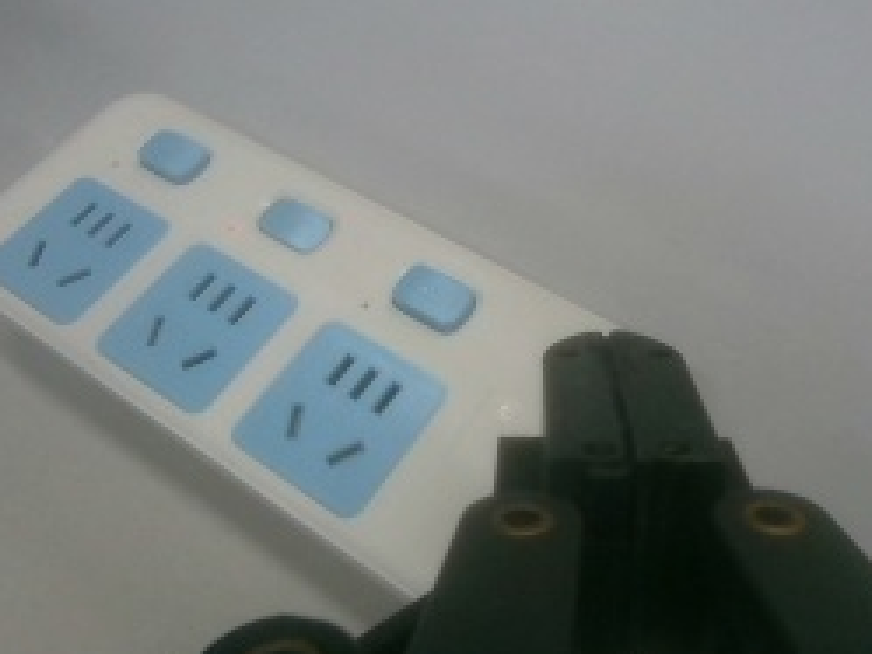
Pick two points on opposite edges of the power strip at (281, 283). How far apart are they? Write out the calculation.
True size: about 6.9 cm
Edge pixels: (176, 435), (345, 191)
Apparent size = sqrt((345 - 176)^2 + (435 - 191)^2) = 297 px
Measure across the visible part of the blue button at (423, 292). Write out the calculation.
True size: about 1.8 cm
Edge pixels: (399, 280), (468, 315)
Apparent size = sqrt((468 - 399)^2 + (315 - 280)^2) = 77 px
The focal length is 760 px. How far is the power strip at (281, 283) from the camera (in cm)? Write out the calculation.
Depth = focal length * true size / apparent size = 760 * 6.9 / 297 = 17.7 cm
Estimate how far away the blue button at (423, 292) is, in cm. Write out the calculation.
Depth = focal length * true size / apparent size = 760 * 1.8 / 77 = 17.8 cm
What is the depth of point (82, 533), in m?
0.180
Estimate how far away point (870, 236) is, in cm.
21.1
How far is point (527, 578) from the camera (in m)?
0.064
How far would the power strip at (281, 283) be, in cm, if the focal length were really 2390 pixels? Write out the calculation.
Depth = focal length * true size / apparent size = 2390 * 6.9 / 297 = 55.5 cm
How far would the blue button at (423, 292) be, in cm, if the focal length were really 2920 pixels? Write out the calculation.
Depth = focal length * true size / apparent size = 2920 * 1.8 / 77 = 68.3 cm
